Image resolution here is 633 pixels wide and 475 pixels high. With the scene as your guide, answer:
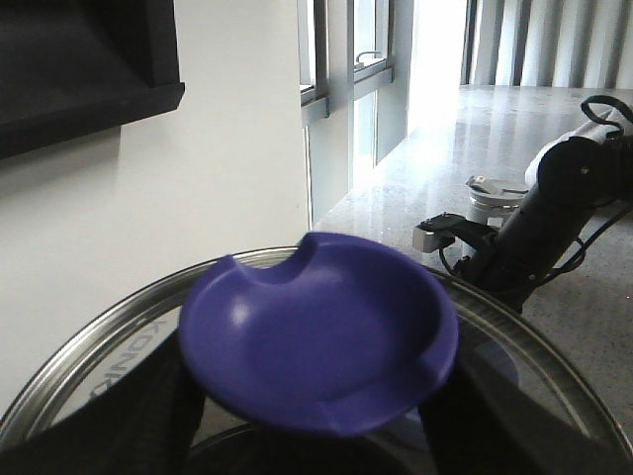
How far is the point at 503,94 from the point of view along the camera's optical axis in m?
2.098

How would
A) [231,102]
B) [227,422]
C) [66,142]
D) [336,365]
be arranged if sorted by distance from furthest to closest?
[231,102] > [66,142] > [227,422] > [336,365]

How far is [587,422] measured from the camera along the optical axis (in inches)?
2.94

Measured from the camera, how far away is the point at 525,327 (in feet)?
0.575

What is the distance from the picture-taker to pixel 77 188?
42.3cm

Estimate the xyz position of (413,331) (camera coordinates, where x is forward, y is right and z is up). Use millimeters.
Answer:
(103, 20, -24)

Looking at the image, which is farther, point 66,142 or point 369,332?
point 66,142

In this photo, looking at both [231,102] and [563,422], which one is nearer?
[563,422]

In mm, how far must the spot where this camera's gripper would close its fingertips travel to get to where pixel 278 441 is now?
28

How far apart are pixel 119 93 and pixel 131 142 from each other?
10.7 cm

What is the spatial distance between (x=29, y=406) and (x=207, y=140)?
46.0 cm

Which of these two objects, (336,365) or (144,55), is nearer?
(336,365)

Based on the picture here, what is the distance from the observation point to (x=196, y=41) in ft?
1.766

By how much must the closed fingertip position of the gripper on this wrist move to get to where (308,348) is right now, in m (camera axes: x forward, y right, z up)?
(-0.014, -0.001, 0.006)

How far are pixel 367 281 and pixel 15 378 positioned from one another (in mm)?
390

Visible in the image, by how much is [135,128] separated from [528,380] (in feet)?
1.496

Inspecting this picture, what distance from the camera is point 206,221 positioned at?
599 millimetres

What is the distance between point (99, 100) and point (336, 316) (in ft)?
1.022

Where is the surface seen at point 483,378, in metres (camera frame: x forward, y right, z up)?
(0.095, 0.032, -0.031)

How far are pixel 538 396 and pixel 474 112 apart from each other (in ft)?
5.996

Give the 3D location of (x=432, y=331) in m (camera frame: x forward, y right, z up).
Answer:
(0.101, 0.024, -0.023)

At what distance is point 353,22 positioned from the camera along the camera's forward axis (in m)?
1.633

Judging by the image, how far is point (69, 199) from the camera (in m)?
0.417

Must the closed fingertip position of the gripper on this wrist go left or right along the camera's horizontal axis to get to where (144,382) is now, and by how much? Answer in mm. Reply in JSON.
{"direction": "left", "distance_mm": 32}

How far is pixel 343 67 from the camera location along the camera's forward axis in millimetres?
1679

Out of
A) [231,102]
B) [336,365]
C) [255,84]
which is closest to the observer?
[336,365]

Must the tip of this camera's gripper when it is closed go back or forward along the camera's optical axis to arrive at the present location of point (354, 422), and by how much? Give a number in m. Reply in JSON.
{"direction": "back", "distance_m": 0.035}
